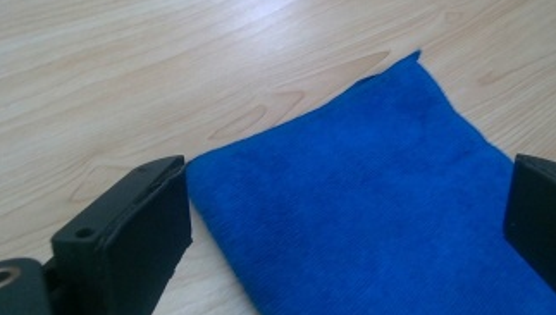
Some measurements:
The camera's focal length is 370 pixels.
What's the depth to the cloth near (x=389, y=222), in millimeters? Approximately 174 mm.
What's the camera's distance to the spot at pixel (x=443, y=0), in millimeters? That's 282 mm.
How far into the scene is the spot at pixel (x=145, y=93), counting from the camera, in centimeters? The depth is 21.0 cm.
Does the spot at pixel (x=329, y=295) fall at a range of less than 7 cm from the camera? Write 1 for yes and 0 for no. 0
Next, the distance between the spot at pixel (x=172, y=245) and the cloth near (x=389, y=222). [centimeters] Straight line: 11.7 cm.
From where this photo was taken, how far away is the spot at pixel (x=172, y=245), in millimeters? Looks like 87 mm.
